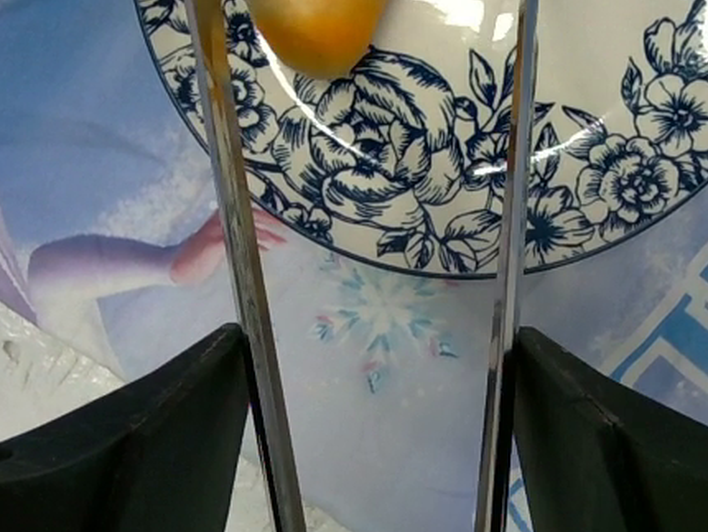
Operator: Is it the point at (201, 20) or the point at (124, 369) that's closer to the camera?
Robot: The point at (201, 20)
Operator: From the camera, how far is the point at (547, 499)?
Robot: 4.4in
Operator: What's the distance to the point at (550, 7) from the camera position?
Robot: 8.3in
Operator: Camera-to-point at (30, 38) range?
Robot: 9.3in
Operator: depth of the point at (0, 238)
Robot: 10.1in
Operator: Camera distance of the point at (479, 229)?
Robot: 8.8in
